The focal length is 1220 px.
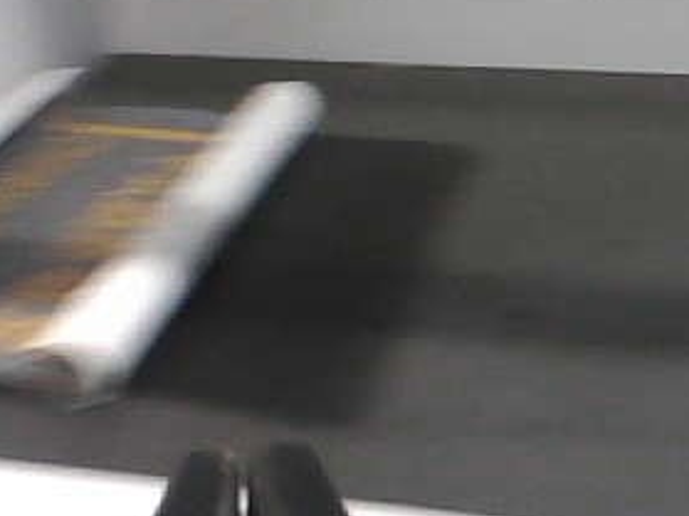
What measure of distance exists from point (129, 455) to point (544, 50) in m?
0.708

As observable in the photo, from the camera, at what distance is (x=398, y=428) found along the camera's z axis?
1.656 ft

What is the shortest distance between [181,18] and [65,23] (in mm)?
131

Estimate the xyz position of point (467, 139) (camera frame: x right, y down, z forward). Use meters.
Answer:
(0.088, -0.086, 0.883)

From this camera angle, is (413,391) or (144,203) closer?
(413,391)

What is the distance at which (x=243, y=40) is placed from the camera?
3.641 ft

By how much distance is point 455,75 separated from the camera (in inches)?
41.45

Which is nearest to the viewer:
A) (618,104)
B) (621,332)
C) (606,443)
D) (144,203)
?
(606,443)

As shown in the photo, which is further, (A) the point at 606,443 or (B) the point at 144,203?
(B) the point at 144,203

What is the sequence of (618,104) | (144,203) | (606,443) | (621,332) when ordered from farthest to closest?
(618,104) > (144,203) > (621,332) > (606,443)

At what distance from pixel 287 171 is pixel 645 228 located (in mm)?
231

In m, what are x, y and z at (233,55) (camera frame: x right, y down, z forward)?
(-0.102, -0.188, 1.113)

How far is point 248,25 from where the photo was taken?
1.104m

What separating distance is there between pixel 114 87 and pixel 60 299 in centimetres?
45.3

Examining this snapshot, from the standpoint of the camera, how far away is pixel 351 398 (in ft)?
1.725

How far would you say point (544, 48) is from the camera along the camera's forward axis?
108.3 centimetres

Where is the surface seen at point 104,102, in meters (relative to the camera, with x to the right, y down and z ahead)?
(-0.196, -0.128, 0.980)

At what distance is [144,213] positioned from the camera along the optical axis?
0.725 meters

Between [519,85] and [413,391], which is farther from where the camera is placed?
[519,85]

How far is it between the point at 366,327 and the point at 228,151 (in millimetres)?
185

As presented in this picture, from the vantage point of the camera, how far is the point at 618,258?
68.1 cm

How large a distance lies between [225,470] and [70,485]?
1.103 feet

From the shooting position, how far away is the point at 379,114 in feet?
3.092
